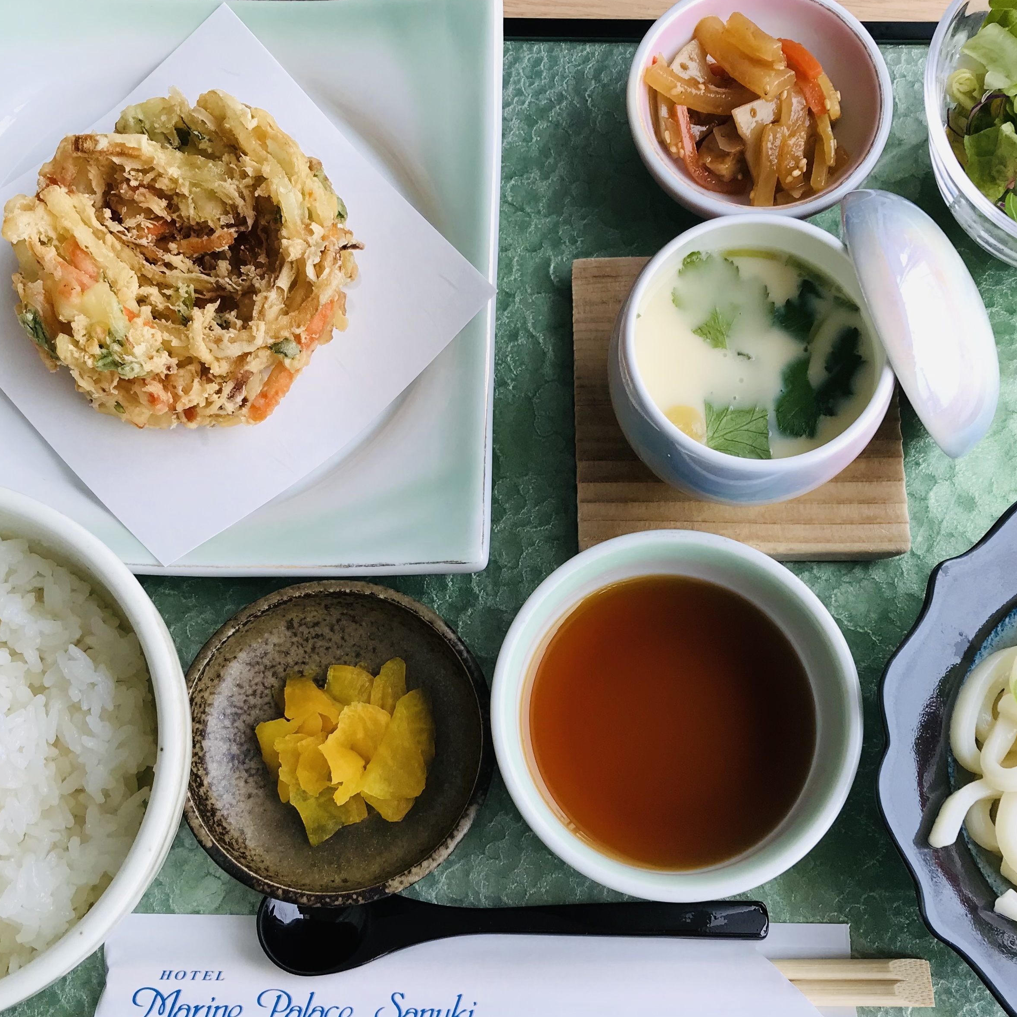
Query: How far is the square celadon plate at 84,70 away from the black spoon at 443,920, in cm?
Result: 25.1 centimeters
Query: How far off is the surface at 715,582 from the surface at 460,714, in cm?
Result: 7.3 centimeters
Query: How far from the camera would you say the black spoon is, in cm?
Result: 31.4 centimeters
